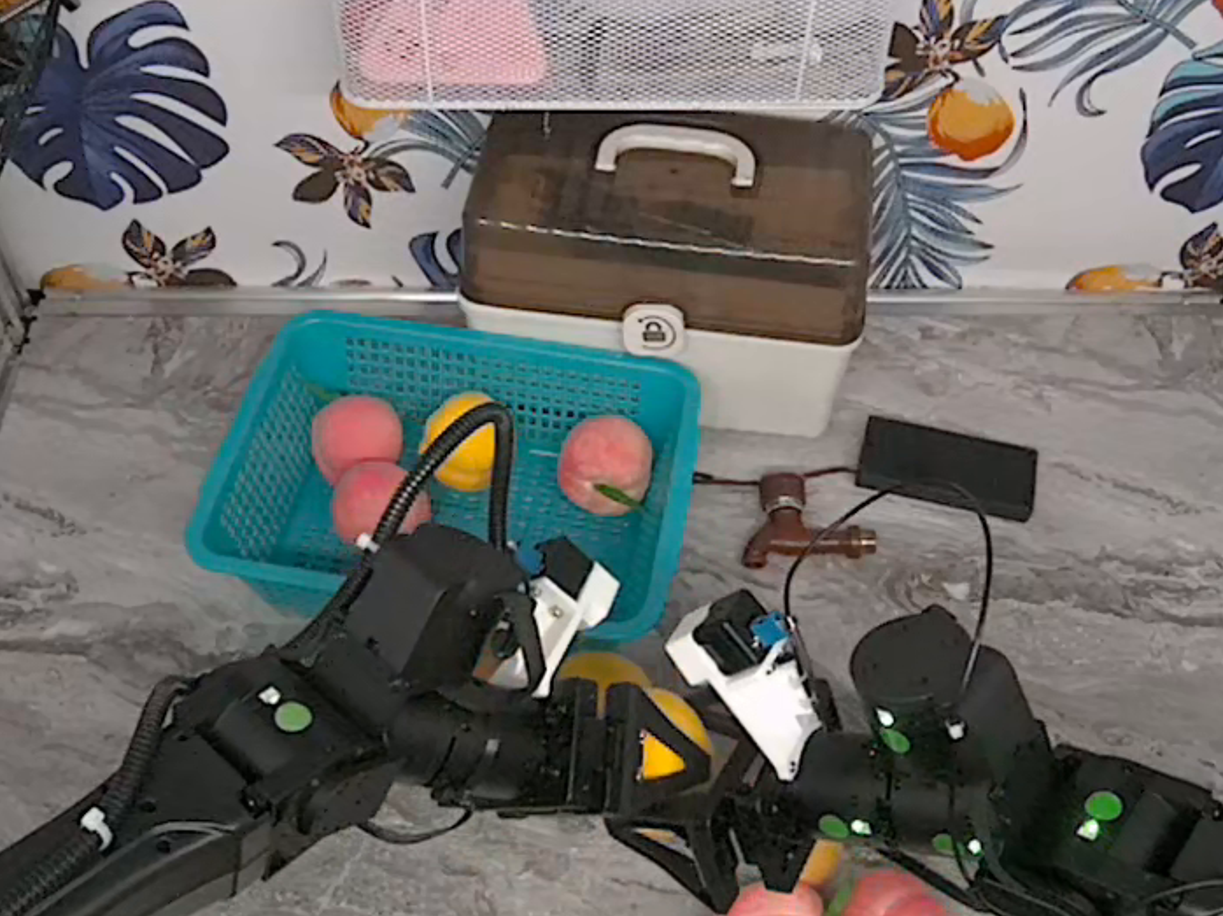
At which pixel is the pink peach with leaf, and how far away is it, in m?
(360, 428), 1.056 m
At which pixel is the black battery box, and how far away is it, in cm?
(929, 463), 110.0 cm
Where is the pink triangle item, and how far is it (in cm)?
(463, 20), 90.5 cm
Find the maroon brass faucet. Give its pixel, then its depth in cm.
(785, 496), 106.9 cm
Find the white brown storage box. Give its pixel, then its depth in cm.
(733, 235), 109.5 cm
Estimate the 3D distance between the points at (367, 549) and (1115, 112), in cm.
82.6
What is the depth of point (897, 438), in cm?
112.4
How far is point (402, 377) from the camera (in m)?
1.099
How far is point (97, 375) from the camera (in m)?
1.188
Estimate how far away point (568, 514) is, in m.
1.084
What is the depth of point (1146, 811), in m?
0.570
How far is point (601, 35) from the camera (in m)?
0.974
